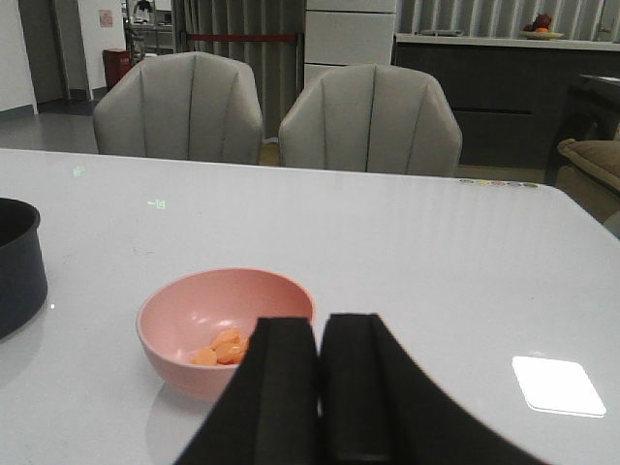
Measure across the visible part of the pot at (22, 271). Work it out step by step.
True span ≈ 12.0 cm
Opposite edges: (23, 202), (23, 324)
Apparent span = 324 - 202 = 122 px
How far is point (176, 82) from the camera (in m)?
1.418
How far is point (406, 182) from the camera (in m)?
0.881
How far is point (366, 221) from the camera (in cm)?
70.5
